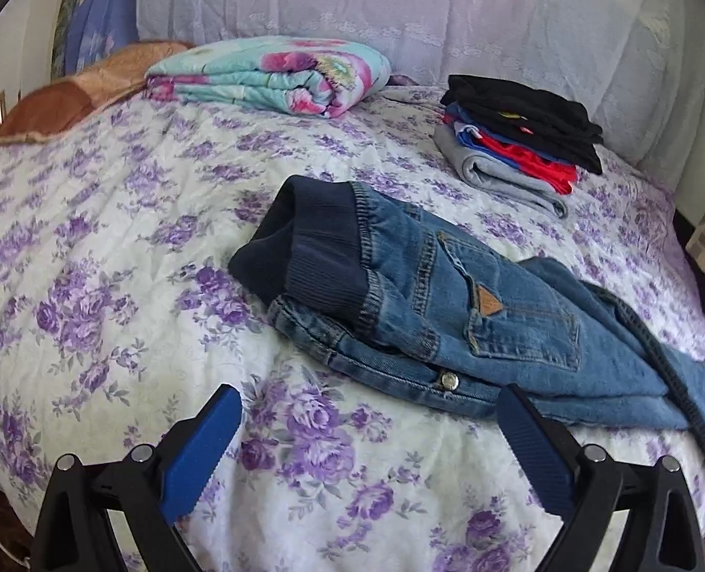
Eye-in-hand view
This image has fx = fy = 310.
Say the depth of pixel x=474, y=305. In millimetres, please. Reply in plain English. From where the picture was taken, pixel x=474, y=305 is about 197mm away.
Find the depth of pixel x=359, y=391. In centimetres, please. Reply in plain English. Measured from the camera, pixel x=359, y=391 is 16.1cm away.
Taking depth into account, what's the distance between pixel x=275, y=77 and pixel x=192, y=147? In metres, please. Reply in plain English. A string stretched from pixel x=275, y=77 to pixel x=192, y=147 would measure 0.233m.
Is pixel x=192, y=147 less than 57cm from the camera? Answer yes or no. Yes
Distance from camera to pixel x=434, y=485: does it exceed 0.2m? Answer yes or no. No
